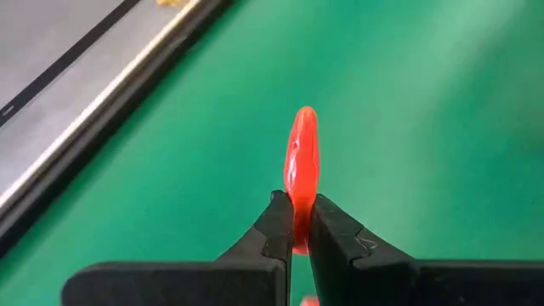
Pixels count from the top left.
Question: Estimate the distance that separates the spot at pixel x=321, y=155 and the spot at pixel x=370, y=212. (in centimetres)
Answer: 6.2 centimetres

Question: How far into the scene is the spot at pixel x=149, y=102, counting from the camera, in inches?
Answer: 10.4 inches

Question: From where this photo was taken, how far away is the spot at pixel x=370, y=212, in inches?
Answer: 9.0 inches

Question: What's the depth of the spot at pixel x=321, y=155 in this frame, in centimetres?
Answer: 24.4 centimetres

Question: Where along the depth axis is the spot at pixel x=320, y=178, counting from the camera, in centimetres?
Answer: 23.7 centimetres

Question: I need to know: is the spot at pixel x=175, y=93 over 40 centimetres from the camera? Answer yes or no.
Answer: no

